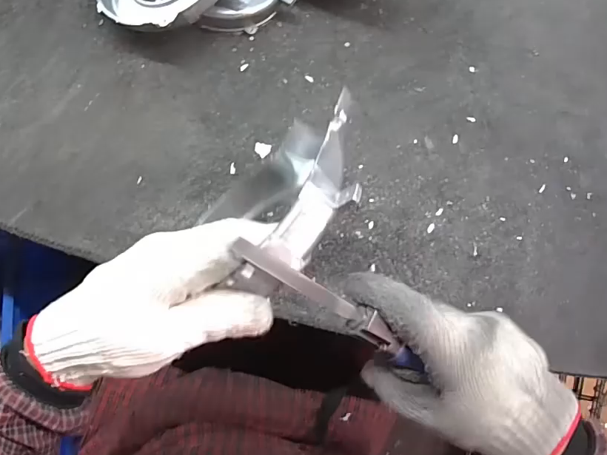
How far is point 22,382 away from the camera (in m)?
0.229

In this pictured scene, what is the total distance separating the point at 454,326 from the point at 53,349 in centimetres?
23.8

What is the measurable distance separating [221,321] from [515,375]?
18.4 cm

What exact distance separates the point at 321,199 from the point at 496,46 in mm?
397

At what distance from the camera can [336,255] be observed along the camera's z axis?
43.2 centimetres

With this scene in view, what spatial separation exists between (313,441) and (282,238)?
33.1 cm

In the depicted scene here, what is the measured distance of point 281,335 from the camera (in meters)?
0.556

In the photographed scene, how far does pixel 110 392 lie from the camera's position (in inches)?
20.48

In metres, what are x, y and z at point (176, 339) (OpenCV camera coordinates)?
(-0.069, 0.063, 0.242)

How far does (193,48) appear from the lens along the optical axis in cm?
44.0

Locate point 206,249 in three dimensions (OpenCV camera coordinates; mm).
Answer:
(-53, 12, 249)

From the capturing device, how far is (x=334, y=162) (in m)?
0.297

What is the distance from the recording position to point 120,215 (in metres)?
0.400

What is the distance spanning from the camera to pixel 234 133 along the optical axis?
1.421 ft

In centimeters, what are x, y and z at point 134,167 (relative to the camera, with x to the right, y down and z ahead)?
(-15.9, -5.6, 41.1)

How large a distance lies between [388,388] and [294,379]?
0.974ft

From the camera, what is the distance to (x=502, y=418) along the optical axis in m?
0.247

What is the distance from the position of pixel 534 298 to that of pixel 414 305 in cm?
28.5
